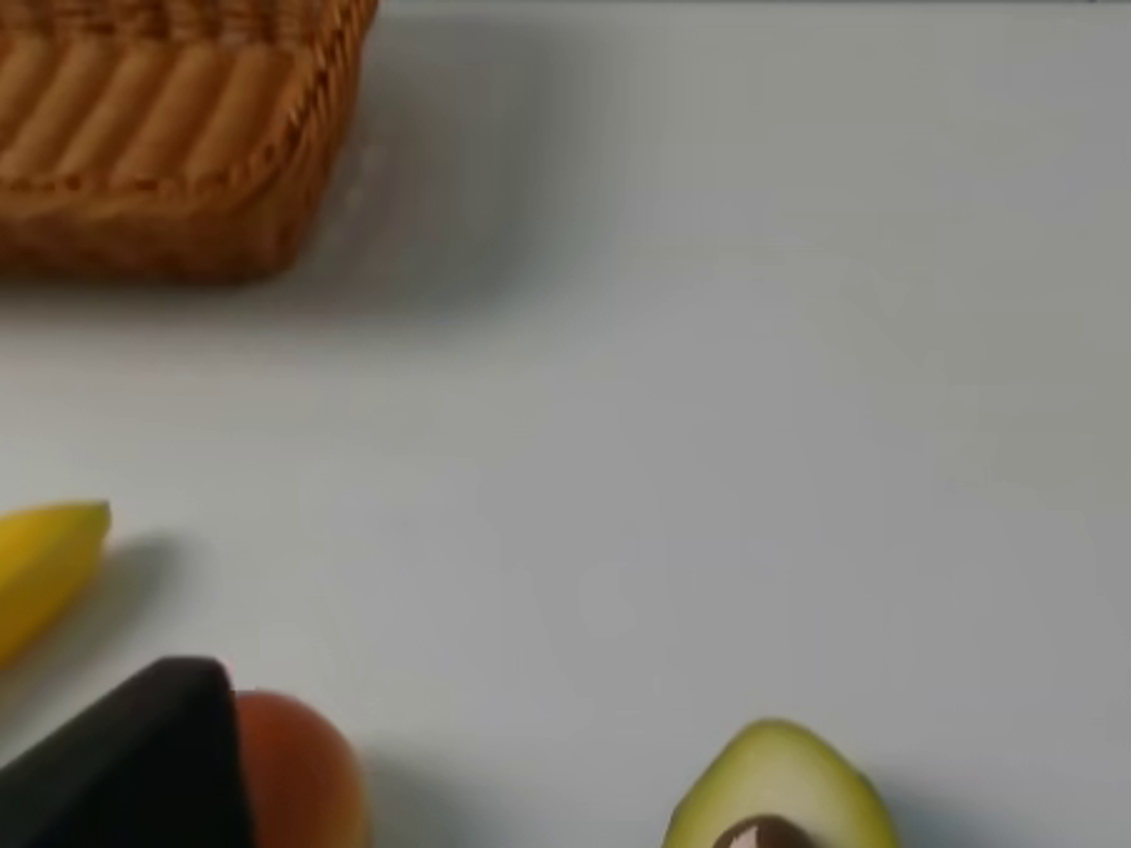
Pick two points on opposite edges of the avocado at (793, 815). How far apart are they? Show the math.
Physical span ≈ 5.7 cm
Endpoints: (671, 815), (889, 815)
Span in the image = 889 - 671 = 218 px
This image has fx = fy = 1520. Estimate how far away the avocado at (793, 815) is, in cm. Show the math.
Distance = focal length * physical span / span in the image = 1520 * 5.7 / 218 = 39.7 cm
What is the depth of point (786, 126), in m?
0.617
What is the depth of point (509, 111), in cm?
62.3
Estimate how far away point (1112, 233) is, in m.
0.575
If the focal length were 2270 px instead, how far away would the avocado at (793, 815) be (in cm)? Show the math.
Distance = focal length * physical span / span in the image = 2270 * 5.7 / 218 = 59.4 cm
